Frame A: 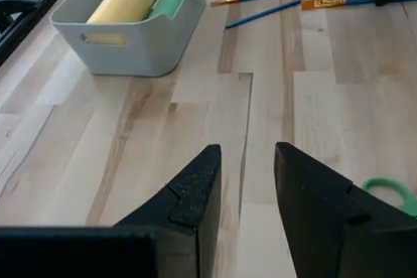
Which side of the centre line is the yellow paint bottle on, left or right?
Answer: Left.
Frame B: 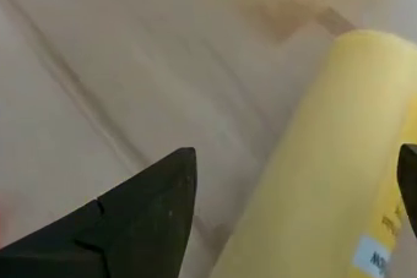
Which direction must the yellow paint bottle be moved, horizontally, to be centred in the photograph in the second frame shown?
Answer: Left.
